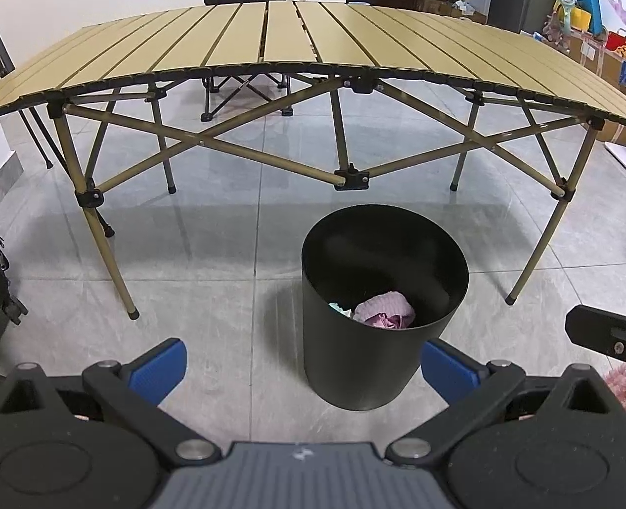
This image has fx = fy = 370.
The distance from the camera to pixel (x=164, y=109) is 138.0cm.
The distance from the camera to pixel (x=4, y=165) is 95.6cm.
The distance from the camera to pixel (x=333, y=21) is 51.9cm.
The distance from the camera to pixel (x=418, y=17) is 64.7cm.
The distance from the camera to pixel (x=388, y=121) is 133.9cm.
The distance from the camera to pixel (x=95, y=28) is 61.9cm.
